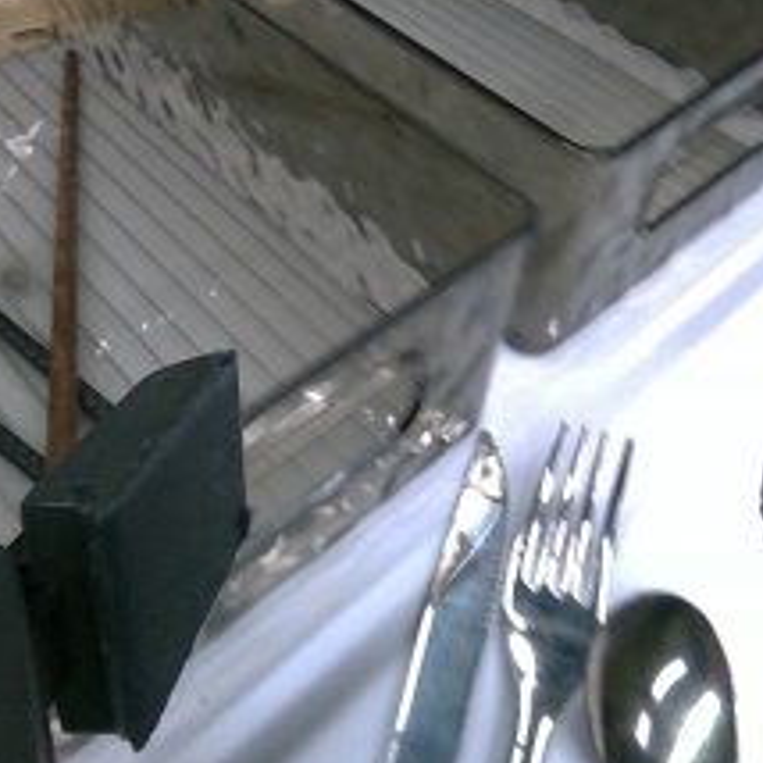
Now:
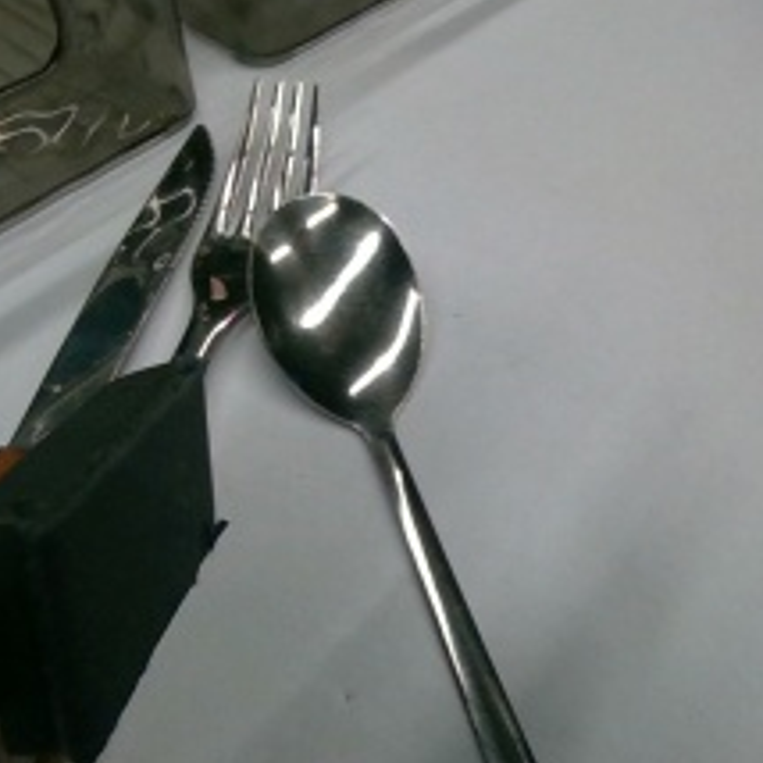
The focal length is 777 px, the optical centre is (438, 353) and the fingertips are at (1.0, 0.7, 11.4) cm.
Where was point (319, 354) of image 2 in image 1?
[644, 759]
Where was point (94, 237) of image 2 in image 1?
[401, 573]
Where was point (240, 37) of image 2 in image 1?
[518, 327]
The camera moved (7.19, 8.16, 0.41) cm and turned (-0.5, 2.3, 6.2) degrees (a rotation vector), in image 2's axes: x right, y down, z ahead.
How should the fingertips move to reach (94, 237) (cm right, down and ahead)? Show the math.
In image 1: (401, 573)
Lens distortion: small
Without the rotation = (401, 573) rotated by (0.5, -2.3, -6.2) degrees = (393, 571)
Disparity in y = 571 − 237 = 334 px
Pixels from centre = 571 − 353 = 218 px
Depth = (focal length × move down − pixels from centre × move ahead) ÷ disparity = (777 × 8.16 − 218 × 0.41) ÷ 334 = (6340.32 − 89.38) ÷ 334 = 6250.94 ÷ 334 = 18.7 cm
Right of the camera = (x − centre x) × depth ÷ focal length = (94 − 438) × 18.7 ÷ 777 = -8.3 cm
Down from the camera = (y − centre y) × depth ÷ focal length = (237 − 353) × 18.7 ÷ 777 = -2.8 cm
Offset = (right, down, depth) − fingertips = (-8.3, -2.8, 18.7) − (1.0, 0.7, 11.4) = (-9.3, -3.5, 7.3) cm
Would closing now pinch that exact spot? no
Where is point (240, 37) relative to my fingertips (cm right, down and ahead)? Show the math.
In image 1: (518, 327)
Lens distortion: small
Without the rotation = (518, 327) rotated by (0.5, -2.3, -6.2) degrees = (483, 314)
Disparity in y = 314 − 37 = 277 px
Pixels from centre = 314 − 353 = -39 px
Depth = (focal length × move down − pixels from centre × move ahead) ÷ disparity = (777 × 8.16 − (-39) × 0.41) ÷ 277 = (6340.32 − (-15.99)) ÷ 277 = 6356.31 ÷ 277 = 22.9 cm
Right of the camera = (x − centre x) × depth ÷ focal length = (240 − 438) × 22.9 ÷ 777 = -5.8 cm
Down from the camera = (y − centre y) × depth ÷ focal length = (37 − 353) × 22.9 ÷ 777 = -9.3 cm
Offset = (right, down, depth) − fingertips = (-5.8, -9.3, 22.9) − (1.0, 0.7, 11.4) = (-6.8, -10.0, 11.5) cm
Would closing now pinch that exact spot? no
